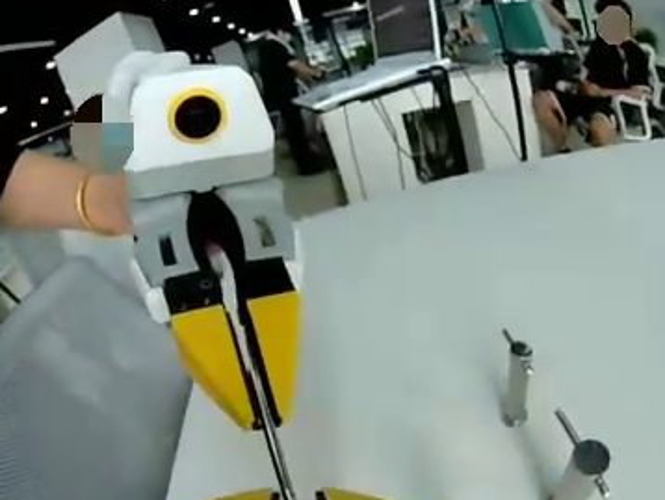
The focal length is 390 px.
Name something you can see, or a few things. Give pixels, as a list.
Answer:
- cotter pin (257, 393)

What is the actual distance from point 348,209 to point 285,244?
1.452 ft

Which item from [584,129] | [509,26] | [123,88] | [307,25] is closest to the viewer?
[123,88]

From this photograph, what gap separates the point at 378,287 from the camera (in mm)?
403

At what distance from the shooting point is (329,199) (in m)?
2.922

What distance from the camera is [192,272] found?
0.156m

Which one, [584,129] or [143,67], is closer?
[143,67]

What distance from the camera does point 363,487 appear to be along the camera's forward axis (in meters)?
0.210

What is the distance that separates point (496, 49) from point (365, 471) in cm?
192.5

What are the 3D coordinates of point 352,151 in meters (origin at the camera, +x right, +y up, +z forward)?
(0.107, 0.503, 1.970)

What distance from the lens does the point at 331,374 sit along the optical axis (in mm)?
309

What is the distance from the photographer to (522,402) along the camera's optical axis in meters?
0.209

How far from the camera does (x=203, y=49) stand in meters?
4.241

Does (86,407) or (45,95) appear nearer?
(86,407)

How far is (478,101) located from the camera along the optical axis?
1.893 meters

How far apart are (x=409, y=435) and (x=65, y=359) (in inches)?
11.07

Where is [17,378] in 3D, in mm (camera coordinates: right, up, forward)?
(-239, -89, 218)

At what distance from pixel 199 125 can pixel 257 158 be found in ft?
0.117
